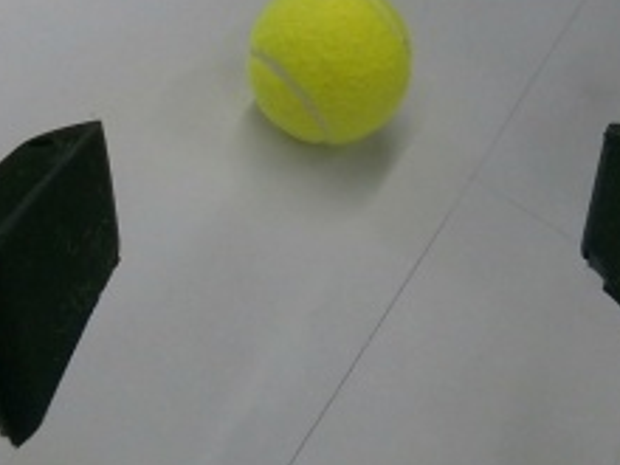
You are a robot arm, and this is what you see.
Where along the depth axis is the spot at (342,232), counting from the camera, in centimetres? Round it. 24 centimetres
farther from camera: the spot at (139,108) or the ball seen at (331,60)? The spot at (139,108)
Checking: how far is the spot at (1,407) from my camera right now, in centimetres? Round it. 7 centimetres
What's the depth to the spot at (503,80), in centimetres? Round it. 32 centimetres
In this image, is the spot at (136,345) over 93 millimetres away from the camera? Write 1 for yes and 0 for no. 1
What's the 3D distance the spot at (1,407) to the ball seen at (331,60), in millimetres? 171 millimetres
